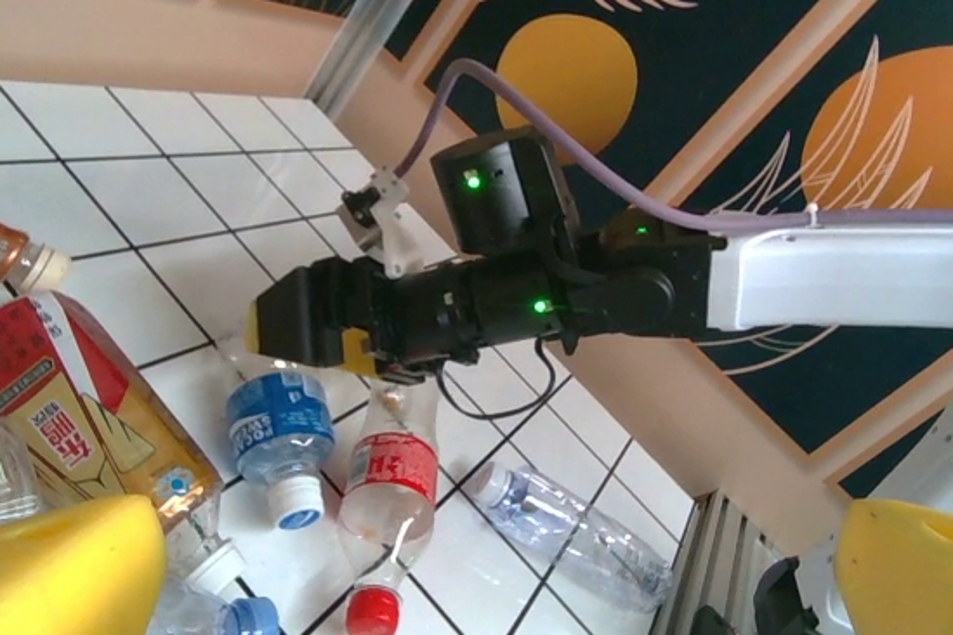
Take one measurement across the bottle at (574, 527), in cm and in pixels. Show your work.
True size ≈ 4.8 cm
Opposite edges: (557, 556), (588, 507)
Apparent size = sqrt((588 - 557)^2 + (556 - 507)^2) = 58 px
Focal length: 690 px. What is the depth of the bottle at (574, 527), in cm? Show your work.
Distance = focal length * true size / apparent size = 690 * 4.8 / 58 = 57.1 cm
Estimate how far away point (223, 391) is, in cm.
48.2
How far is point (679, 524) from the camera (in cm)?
72.7
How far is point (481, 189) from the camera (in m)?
0.383
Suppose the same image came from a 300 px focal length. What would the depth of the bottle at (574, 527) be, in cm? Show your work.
Distance = focal length * true size / apparent size = 300 * 4.8 / 58 = 24.8 cm
